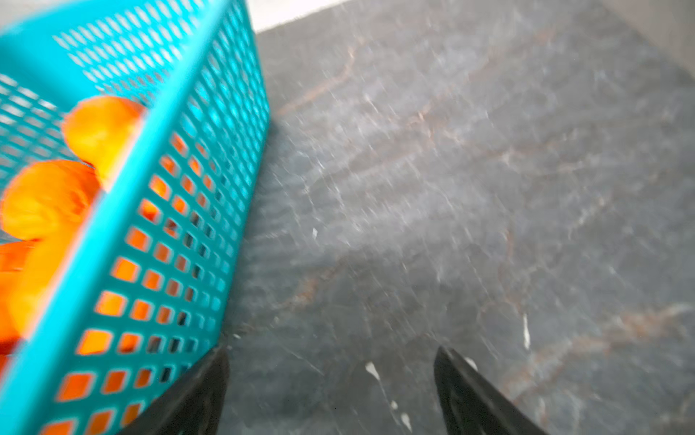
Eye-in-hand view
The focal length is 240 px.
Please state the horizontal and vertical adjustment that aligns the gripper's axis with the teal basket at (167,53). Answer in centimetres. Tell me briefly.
Shift 14.7 cm to the left and 11.2 cm up.
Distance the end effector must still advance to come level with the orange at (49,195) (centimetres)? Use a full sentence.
Along the tool axis, the orange at (49,195) sits beyond the tool tip by 8.9 cm.
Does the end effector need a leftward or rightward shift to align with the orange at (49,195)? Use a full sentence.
With respect to the fingers, the orange at (49,195) is located on the left.
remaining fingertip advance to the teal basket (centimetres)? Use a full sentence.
The approach depth from the fingertips to the teal basket is about 18.2 cm.
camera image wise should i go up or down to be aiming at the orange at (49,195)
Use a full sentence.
For the jaws to point directly at the orange at (49,195), the camera frame direction is up.
